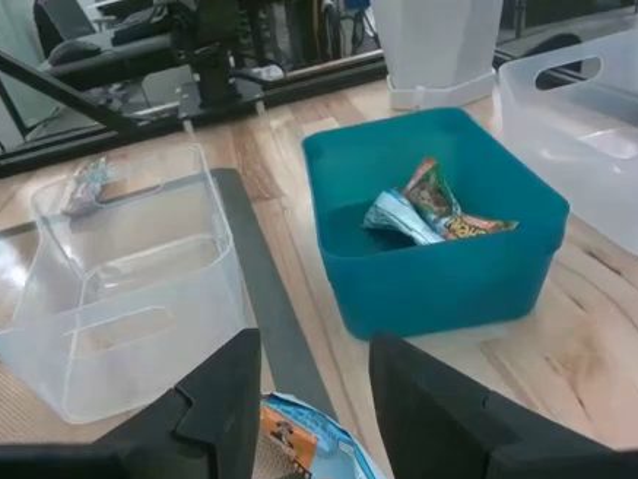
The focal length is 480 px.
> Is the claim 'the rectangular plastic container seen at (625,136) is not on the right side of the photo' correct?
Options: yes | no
no
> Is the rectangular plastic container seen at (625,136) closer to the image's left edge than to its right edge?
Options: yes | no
no
